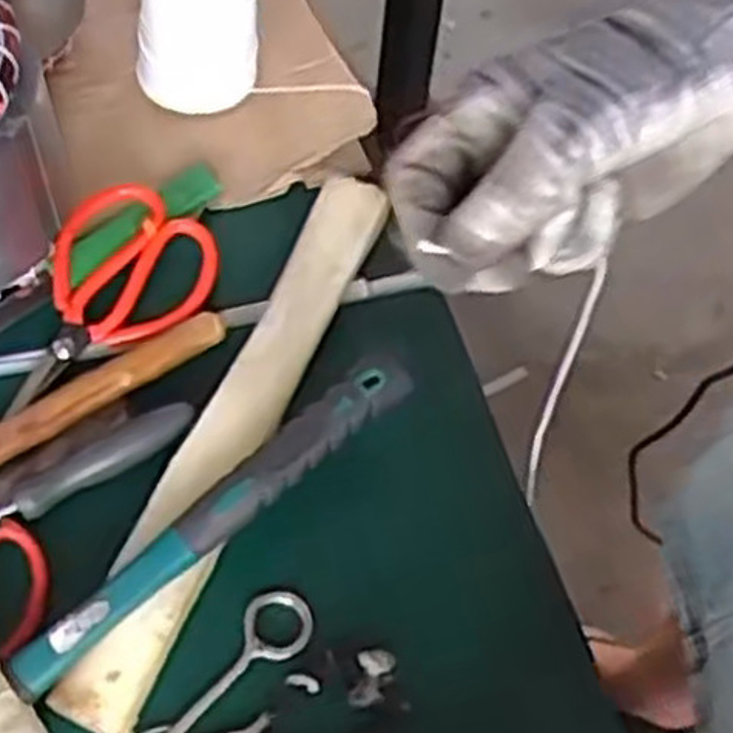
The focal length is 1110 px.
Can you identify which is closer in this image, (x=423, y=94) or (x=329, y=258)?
(x=329, y=258)

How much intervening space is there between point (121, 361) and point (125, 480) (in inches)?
2.61

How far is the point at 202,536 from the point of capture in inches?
21.24

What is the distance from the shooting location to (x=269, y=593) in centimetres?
56.9

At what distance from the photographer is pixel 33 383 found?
0.609m

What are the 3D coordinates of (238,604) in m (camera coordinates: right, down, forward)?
(-0.065, 0.118, 0.566)

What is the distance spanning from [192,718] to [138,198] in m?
0.296

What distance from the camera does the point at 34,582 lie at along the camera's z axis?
54.9 cm

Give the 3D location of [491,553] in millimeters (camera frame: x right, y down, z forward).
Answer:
(60, 91, 578)

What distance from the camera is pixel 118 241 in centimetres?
64.8

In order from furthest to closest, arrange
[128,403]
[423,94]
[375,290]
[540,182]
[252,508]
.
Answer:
[423,94], [375,290], [128,403], [252,508], [540,182]

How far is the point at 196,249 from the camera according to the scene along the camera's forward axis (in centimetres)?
65.2

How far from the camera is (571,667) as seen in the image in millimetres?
561

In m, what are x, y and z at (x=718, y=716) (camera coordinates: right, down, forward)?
(0.186, 0.187, 0.656)

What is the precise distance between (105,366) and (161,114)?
0.189 meters

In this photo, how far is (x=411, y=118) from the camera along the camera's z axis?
1.417 metres

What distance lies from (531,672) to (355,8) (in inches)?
60.99

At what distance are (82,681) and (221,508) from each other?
0.334ft

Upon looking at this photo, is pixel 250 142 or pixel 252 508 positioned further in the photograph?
pixel 250 142

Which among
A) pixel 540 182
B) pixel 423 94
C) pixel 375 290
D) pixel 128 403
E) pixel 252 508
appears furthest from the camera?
pixel 423 94

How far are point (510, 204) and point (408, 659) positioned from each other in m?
0.290

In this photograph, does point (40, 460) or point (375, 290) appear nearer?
point (40, 460)

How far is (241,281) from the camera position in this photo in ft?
2.161
